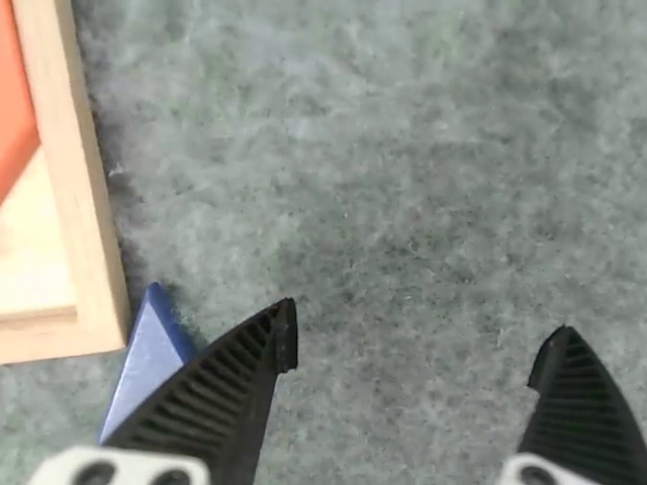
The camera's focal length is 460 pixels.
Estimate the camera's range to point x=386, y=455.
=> approximately 14.4 cm
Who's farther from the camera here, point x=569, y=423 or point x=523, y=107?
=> point x=523, y=107
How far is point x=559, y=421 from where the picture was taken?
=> approximately 8.8 cm
